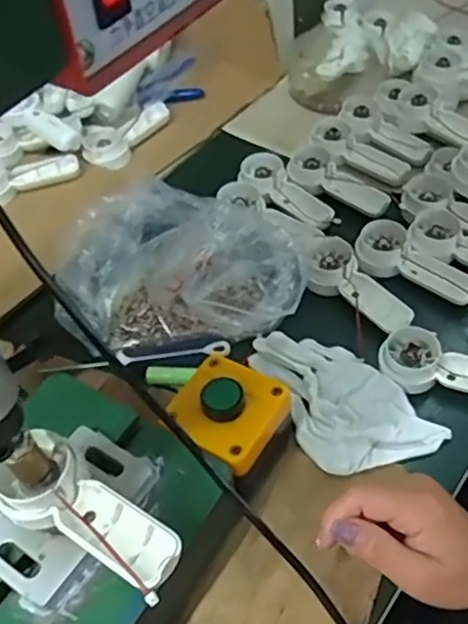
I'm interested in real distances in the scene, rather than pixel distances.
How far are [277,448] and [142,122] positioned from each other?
1.408 feet

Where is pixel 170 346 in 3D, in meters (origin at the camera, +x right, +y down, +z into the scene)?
(-0.051, 0.028, 0.519)

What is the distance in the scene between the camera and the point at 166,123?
0.73 meters

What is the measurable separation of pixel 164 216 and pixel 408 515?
351 mm

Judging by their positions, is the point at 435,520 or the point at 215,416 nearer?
the point at 435,520

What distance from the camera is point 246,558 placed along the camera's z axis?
1.366ft

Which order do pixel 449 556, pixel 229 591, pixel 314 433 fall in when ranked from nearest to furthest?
1. pixel 449 556
2. pixel 229 591
3. pixel 314 433

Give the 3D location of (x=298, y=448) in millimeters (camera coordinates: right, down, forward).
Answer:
(47, 100, 461)

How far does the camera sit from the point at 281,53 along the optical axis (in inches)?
29.19

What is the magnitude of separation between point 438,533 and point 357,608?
7.7 cm

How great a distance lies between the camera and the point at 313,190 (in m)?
0.63

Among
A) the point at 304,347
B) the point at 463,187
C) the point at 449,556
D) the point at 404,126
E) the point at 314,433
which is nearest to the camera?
the point at 449,556

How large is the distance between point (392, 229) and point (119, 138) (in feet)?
1.03

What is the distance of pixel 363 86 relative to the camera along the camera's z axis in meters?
0.74

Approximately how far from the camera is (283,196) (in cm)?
62.1

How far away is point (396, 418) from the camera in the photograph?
46.4 centimetres

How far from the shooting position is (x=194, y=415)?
42.8 centimetres

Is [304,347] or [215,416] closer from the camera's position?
[215,416]

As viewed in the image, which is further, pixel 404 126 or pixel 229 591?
pixel 404 126

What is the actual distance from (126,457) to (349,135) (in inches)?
16.69

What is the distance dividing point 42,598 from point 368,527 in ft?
0.60

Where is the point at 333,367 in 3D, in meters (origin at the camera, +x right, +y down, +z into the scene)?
(0.077, 0.043, 0.493)

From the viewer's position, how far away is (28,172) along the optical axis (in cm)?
66.5
